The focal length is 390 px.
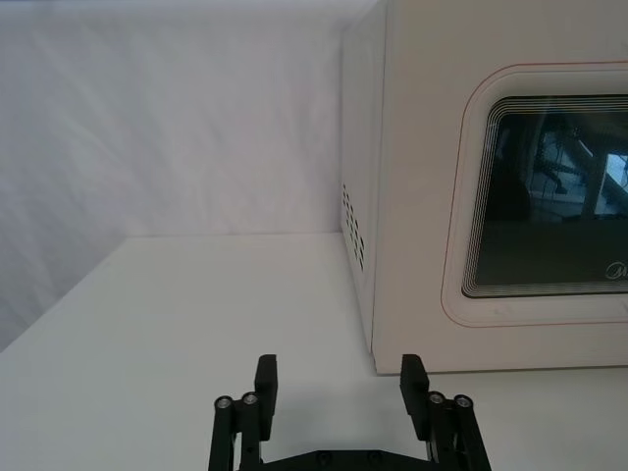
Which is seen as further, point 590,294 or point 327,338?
point 327,338

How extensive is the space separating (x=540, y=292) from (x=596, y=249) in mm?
41

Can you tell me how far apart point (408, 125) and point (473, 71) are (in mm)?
39

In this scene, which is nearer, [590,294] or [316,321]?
[590,294]

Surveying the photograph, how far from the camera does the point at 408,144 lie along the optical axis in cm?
20.0

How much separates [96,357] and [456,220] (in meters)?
0.28

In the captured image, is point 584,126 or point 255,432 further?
point 584,126

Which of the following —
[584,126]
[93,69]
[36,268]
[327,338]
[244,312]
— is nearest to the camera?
[584,126]

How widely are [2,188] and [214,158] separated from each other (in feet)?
0.91

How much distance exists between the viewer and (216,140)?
0.49 meters

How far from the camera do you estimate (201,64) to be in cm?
45.4

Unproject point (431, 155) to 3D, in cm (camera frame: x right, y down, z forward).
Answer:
(5.9, -4.2, 20.3)

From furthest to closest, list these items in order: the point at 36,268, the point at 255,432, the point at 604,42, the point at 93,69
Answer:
the point at 36,268 → the point at 93,69 → the point at 604,42 → the point at 255,432

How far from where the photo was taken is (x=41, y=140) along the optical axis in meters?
0.48

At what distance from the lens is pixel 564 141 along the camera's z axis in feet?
0.69

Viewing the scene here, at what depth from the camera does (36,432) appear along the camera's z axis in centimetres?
23.4

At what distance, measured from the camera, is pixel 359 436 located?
8.91 inches

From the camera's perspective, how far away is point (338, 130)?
1.623ft

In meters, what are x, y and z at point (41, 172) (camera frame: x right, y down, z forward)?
(-0.354, -0.081, 0.494)

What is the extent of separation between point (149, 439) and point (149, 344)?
0.319 feet

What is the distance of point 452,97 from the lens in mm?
191

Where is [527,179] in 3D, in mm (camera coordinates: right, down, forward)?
(117, -32, 216)

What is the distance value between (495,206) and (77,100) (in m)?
0.48
